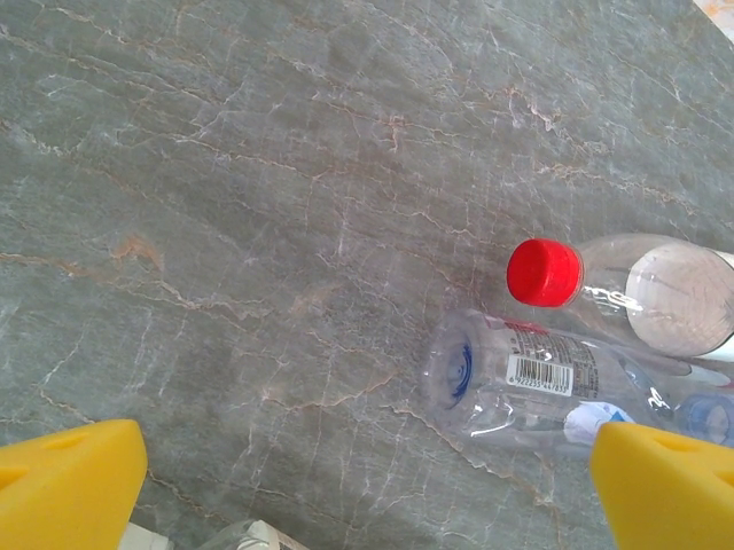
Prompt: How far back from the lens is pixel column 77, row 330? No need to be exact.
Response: 17 cm

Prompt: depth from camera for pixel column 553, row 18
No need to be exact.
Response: 31 cm

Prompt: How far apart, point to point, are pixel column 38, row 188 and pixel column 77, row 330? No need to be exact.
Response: 6 cm

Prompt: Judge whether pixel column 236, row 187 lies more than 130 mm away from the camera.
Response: yes

